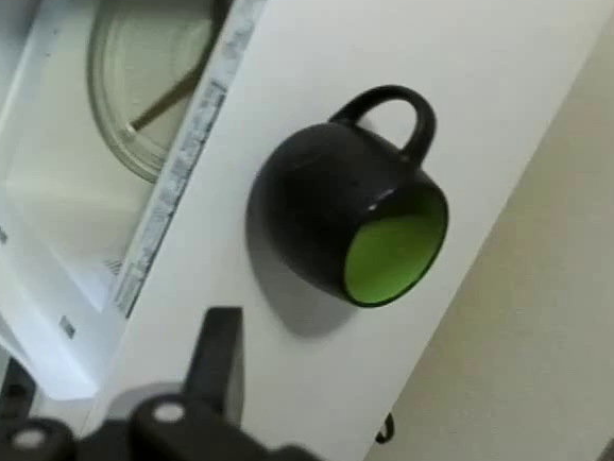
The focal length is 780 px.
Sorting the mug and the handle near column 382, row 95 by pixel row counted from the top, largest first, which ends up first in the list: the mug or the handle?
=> the mug
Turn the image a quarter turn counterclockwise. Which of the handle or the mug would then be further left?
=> the handle
